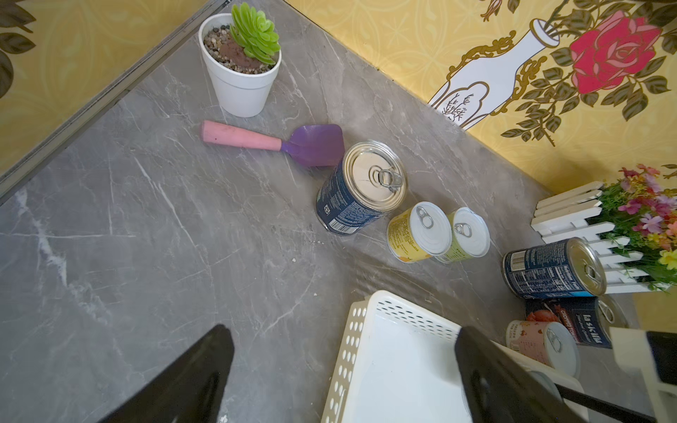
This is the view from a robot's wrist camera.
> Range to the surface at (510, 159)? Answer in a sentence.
Looking through the camera, the surface at (510, 159) is about 0.604 metres away.
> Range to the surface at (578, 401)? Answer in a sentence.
Looking through the camera, the surface at (578, 401) is about 0.240 metres away.
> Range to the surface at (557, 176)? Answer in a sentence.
Looking through the camera, the surface at (557, 176) is about 0.618 metres away.
